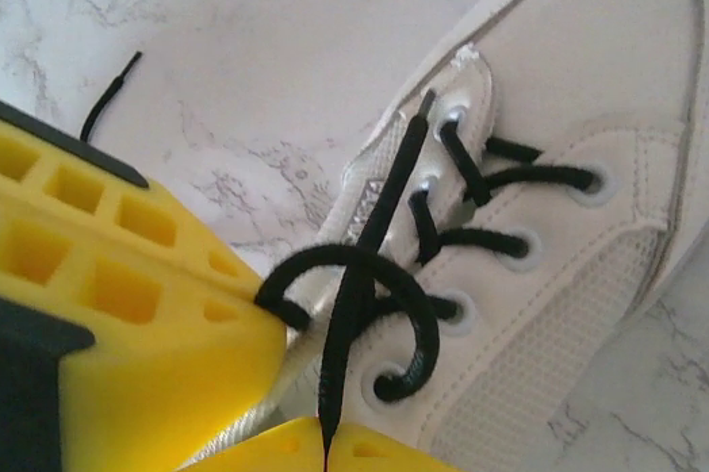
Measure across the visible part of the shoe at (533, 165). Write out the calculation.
Actual size ≈ 7.7 cm
Edges: (414, 76), (674, 271)
Size in pixels = √((674 - 414)² + (271 - 76)²) = 325 px
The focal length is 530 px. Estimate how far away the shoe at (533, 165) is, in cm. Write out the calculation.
Distance = focal length × actual size / size in pixels = 530 × 7.7 / 325 = 12.6 cm
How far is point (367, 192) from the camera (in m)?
0.137
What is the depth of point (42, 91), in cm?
32.3
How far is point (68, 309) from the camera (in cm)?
6.4
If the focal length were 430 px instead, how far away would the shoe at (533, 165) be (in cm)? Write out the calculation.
Distance = focal length × actual size / size in pixels = 430 × 7.7 / 325 = 10.2 cm
